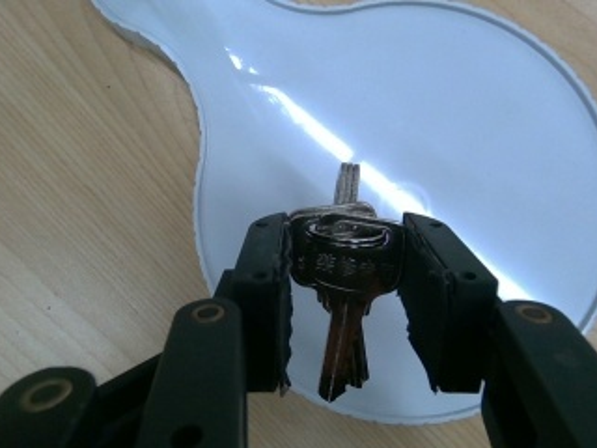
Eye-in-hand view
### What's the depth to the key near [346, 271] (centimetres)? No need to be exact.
Approximately 8 centimetres.

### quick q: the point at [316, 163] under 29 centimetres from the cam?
Yes

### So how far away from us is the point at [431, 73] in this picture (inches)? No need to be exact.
Roughly 7 inches from the viewpoint.

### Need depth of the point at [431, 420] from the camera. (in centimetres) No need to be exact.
About 16 centimetres.

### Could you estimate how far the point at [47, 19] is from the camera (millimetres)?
The camera is 182 millimetres from the point at [47, 19].

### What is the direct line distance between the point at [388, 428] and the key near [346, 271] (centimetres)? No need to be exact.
~12 centimetres

